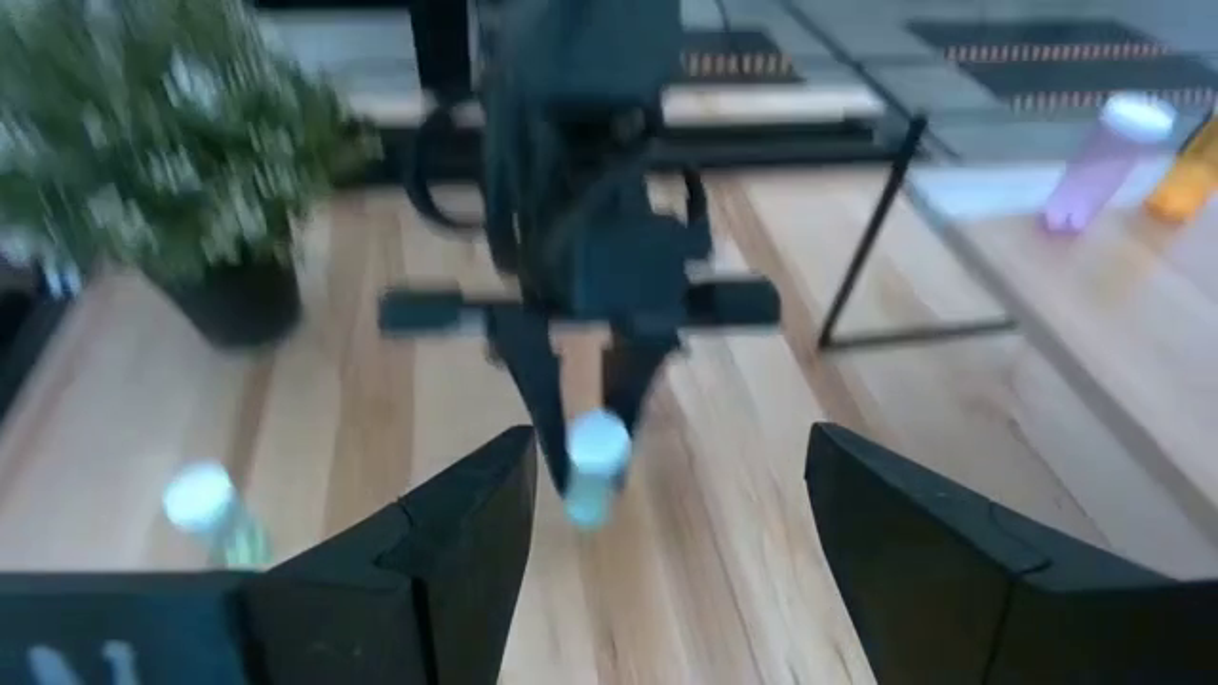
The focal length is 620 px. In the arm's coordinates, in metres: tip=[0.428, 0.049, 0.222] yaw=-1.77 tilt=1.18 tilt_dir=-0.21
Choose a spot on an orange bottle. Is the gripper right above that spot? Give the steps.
Orange bottle: at (1186, 189)
Spot straight below the gripper: below the image
Offset right in the image ≈ 0.286 m
Offset up in the image ≈ 0.224 m
Image right, in the arm's axes = (cos(yaw), sin(yaw)) = (cos(-1.77), sin(-1.77)) = (-0.198, -0.980)
Image up, in the arm's axes = (-sin(yaw), cos(yaw)) = (0.980, -0.198)
Move = offset right × image right + offset up × image up = 0.286 × (-0.198, -0.980) + 0.224 × (0.980, -0.198) = (0.163, -0.325) m
Goal = tip + move = (0.428, 0.049) + (0.163, -0.325) = (0.591, -0.276) m
Length of the move = √(0.163² + (-0.325)²) = 0.364 m
Lined up (within 0.02 m)? 0.364 ≥ 0.02, so no
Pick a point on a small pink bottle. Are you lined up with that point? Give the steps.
Small pink bottle: at (1131, 132)
Spot straight below the gripper: below the image
Offset right in the image ≈ 0.217 m
Offset up in the image ≈ 0.197 m
Image right, in the arm's axes = (cos(yaw), sin(yaw)) = (cos(-1.77), sin(-1.77)) = (-0.198, -0.980)
Image up, in the arm's axes = (-sin(yaw), cos(yaw)) = (0.980, -0.198)
Move = offset right × image right + offset up × image up = 0.217 × (-0.198, -0.980) + 0.197 × (0.980, -0.198) = (0.150, -0.252) m
Goal = tip + move = (0.428, 0.049) + (0.150, -0.252) = (0.578, -0.203) m
Length of the move = √(0.150² + (-0.252)²) = 0.293 m
Lined up (within 0.02 m)? 0.293 ≥ 0.02, so no
